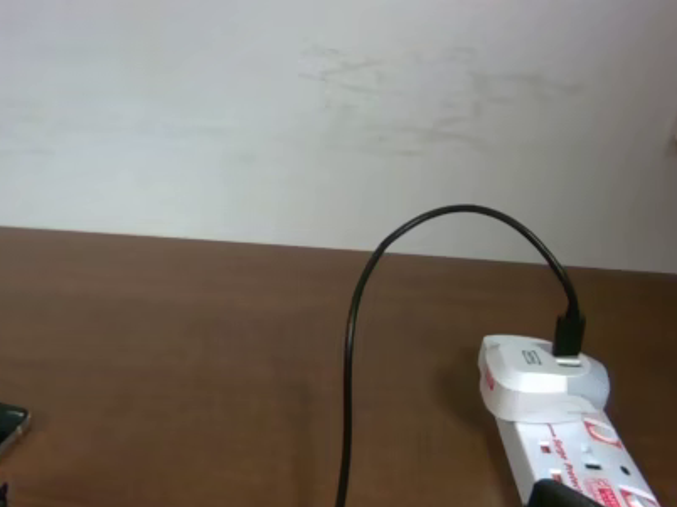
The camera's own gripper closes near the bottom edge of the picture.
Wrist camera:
L/R of the socket strip near [575, 447] w.r.t. gripper: Right
the socket strip near [575, 447] offset from fingertips along pointing direction: 0.18 metres
